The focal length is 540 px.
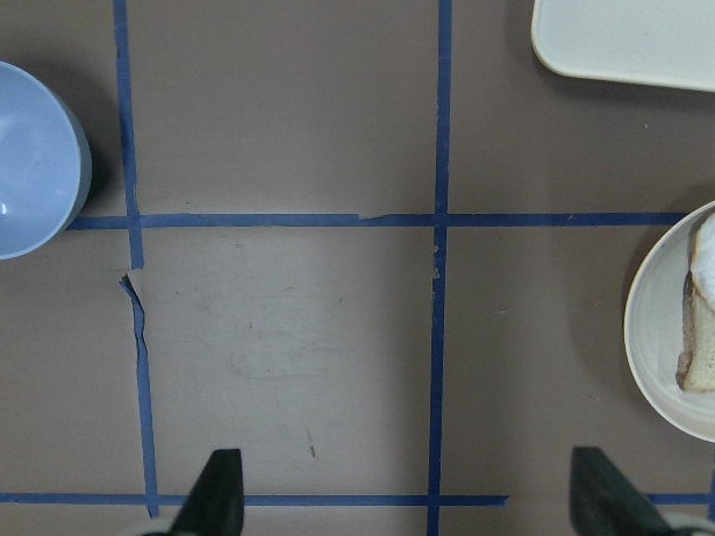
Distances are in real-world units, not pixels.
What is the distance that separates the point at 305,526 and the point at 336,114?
0.34 metres

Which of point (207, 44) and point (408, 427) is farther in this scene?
point (408, 427)

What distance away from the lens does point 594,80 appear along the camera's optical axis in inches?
15.92

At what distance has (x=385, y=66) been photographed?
40.5 cm

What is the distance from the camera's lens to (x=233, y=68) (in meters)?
0.41

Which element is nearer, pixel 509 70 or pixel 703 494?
pixel 509 70

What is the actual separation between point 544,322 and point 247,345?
242 mm

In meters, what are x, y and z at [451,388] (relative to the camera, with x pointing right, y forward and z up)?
(0.078, 0.444, -0.100)

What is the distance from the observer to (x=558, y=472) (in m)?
0.46

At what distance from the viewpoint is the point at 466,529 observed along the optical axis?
1.522 ft

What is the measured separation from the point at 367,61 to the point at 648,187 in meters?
0.24

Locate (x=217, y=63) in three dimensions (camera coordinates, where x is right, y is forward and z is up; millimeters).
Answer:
(-105, 406, 154)

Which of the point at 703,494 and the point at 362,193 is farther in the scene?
the point at 703,494

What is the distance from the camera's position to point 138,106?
41.2cm

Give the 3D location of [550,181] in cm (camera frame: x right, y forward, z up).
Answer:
(14.9, 41.7, 6.7)

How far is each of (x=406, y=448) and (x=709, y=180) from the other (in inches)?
12.65

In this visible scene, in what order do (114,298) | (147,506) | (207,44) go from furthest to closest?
1. (147,506)
2. (114,298)
3. (207,44)

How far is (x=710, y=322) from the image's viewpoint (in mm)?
413

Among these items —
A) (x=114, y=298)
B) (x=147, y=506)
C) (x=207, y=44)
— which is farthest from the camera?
(x=147, y=506)

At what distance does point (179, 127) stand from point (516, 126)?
0.26 meters

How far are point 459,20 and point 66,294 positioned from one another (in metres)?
0.37

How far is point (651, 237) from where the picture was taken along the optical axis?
423mm

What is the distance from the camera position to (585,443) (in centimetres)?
45.1
